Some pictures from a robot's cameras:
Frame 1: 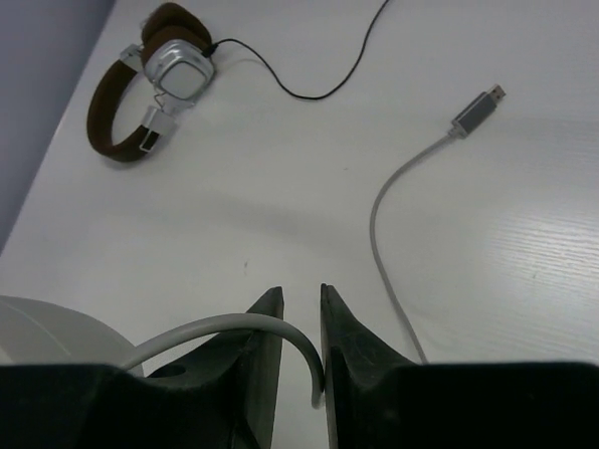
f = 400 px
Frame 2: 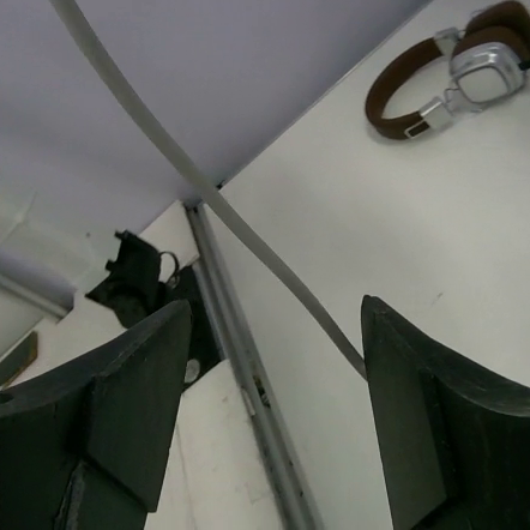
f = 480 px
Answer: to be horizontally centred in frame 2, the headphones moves left.
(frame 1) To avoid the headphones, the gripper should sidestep right.
